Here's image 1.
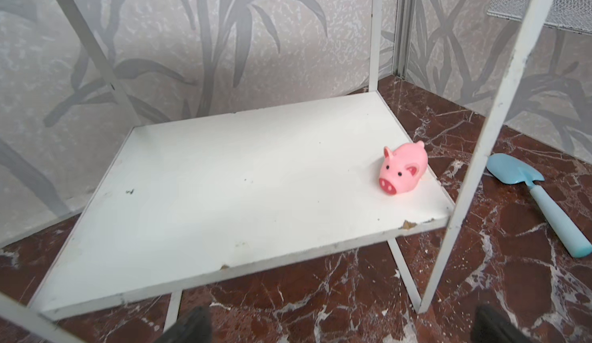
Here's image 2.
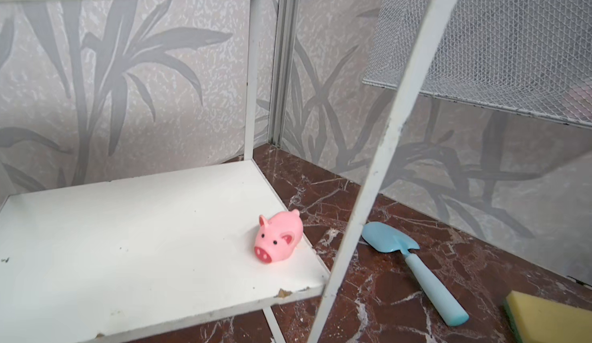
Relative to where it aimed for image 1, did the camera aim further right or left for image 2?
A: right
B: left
A
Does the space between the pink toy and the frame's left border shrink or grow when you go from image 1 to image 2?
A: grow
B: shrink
B
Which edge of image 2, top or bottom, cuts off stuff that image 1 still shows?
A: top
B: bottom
B
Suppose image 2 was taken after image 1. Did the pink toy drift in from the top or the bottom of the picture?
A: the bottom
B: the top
B
